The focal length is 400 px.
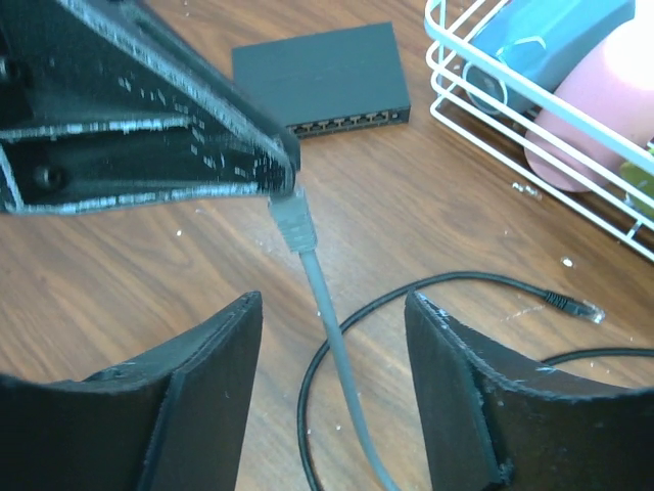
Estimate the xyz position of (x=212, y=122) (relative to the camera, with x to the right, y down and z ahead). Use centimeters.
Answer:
(-3.7, -3.9, 12.0)

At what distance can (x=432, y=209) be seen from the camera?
349 mm

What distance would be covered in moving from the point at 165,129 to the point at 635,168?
0.27 m

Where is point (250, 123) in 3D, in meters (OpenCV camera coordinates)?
(-0.026, -0.040, 0.124)

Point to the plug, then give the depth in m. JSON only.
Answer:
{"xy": [295, 221], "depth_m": 0.149}

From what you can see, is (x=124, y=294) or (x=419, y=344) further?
(x=124, y=294)

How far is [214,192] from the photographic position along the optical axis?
131 millimetres

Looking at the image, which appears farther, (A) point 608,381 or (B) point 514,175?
(B) point 514,175

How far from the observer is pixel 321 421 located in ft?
1.00

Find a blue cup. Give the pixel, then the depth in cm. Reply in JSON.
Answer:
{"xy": [552, 36], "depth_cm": 28.2}

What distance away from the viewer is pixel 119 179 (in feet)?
0.41

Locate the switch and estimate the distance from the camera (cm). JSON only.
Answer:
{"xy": [323, 74], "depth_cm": 37.2}

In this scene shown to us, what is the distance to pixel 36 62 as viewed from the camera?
0.354 ft

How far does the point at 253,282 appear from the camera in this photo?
1.121 ft

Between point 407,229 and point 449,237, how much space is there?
1.41 inches

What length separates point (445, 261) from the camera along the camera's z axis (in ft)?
1.10

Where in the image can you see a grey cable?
(337, 358)

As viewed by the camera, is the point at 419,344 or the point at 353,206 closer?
the point at 419,344

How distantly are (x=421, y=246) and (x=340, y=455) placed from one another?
17.6cm

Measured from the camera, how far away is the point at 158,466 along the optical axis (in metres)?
0.07

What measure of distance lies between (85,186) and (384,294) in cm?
24.4
